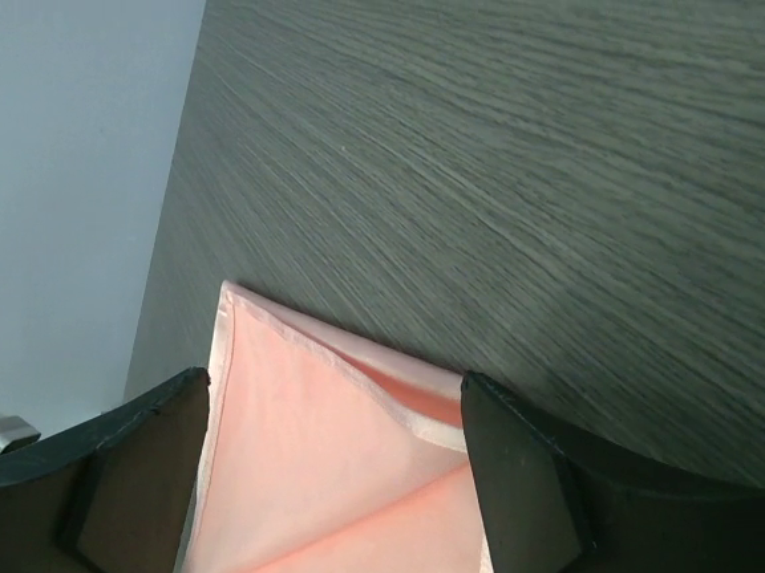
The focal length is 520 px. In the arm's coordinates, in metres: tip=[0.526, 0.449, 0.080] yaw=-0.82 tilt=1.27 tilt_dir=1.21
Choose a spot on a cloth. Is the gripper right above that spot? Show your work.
Cloth: pixel (338, 524)
Going straight down, the gripper lands at: (454, 384)
Error right in the picture ≈ -0.076 m
Error up in the picture ≈ -0.061 m
Picture right, in the arm's axes = (cos(yaw), sin(yaw)) = (cos(-0.82), sin(-0.82)) = (0.682, -0.731)
Picture up, in the arm's axes = (-sin(yaw), cos(yaw)) = (0.731, 0.682)
Move = error right × picture right + error up × picture up = -0.076 × (0.682, -0.731) + (-0.061) × (0.731, 0.682) = (-0.096, 0.014) m
Target = tip + move = (0.526, 0.449) + (-0.096, 0.014) = (0.430, 0.463) m
Distance to move = √((-0.096)² + 0.014²) = 0.097 m
Lined up (within 0.02 m)? 0.097 ≥ 0.02, so no
